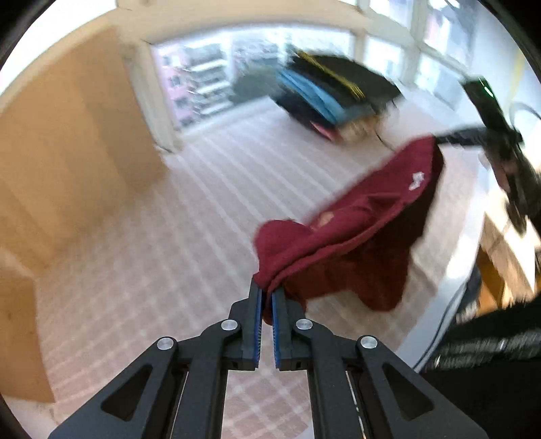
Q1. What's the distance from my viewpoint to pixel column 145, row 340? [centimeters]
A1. 25.6cm

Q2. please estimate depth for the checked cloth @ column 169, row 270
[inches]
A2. 12.7in

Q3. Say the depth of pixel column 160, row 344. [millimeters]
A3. 62mm

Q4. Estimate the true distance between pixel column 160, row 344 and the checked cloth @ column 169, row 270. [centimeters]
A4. 29.2cm

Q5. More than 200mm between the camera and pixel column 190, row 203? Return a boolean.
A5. True

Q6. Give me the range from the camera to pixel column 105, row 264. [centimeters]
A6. 32.6cm

